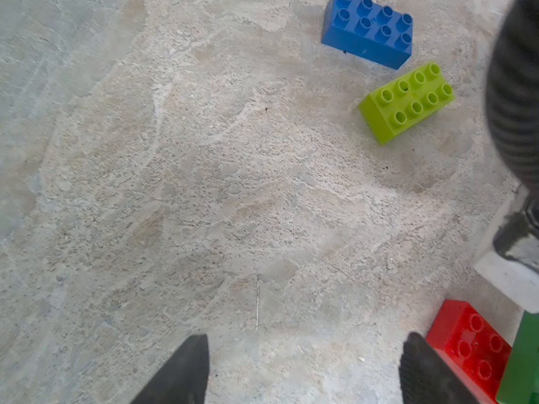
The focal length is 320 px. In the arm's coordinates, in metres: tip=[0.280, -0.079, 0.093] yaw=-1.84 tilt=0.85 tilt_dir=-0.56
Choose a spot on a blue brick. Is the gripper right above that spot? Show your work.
Blue brick: at (367, 30)
Going straight down, the gripper lands at: (257, 316)
Error right in the picture ≈ 0.062 m
Error up in the picture ≈ 0.165 m
Picture right, in the arm's axes = (cos(yaw), sin(yaw)) = (cos(-1.84), sin(-1.84)) = (-0.266, -0.964)
Picture up, in the arm's axes = (-sin(yaw), cos(yaw)) = (0.964, -0.266)
Move = error right * picture right + error up * picture up = 0.062 * (-0.266, -0.964) + 0.165 * (0.964, -0.266) = (0.143, -0.104) m
Goal = tip + move = (0.280, -0.079) + (0.143, -0.104) = (0.423, -0.183) m
Length of the move = sqrt(0.143^2 + (-0.104)^2) = 0.177 m
Lined up (within 0.02 m)? 0.177 >= 0.02, so no
